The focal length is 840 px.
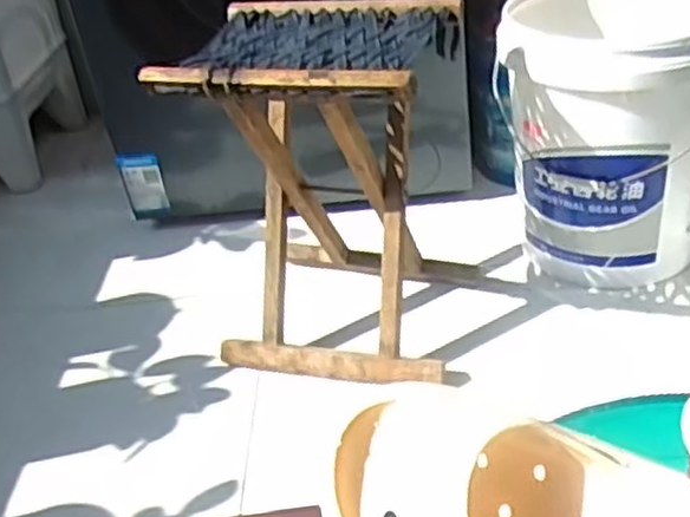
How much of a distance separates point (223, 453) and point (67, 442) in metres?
0.213

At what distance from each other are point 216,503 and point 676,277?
707 millimetres

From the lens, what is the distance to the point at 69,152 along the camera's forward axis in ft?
6.137

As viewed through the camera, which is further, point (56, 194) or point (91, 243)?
point (56, 194)

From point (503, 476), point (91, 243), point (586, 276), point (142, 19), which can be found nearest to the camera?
point (503, 476)

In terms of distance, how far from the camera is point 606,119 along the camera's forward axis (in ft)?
3.389

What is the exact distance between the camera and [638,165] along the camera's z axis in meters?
1.097

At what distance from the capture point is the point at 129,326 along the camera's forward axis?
128.0cm

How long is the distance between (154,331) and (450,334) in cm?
44.4

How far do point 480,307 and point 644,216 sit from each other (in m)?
0.258

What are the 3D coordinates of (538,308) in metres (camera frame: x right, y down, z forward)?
(0.276, 0.072, 1.189)

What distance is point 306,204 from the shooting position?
1.137 m

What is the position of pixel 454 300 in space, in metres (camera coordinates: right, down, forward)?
(0.159, 0.061, 1.217)

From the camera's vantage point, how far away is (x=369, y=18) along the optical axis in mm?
1033

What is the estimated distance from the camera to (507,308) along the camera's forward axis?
1.202 m

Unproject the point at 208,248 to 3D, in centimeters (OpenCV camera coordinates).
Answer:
(-23.0, -1.7, 143.4)

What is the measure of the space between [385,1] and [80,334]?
65.6 centimetres

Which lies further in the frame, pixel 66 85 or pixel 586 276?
pixel 66 85

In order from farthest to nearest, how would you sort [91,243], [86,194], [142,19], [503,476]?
1. [86,194]
2. [91,243]
3. [142,19]
4. [503,476]

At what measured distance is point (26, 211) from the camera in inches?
63.65

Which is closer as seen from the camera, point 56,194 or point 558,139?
point 558,139

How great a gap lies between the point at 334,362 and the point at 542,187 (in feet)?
1.270

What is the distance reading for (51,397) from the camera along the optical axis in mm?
1162
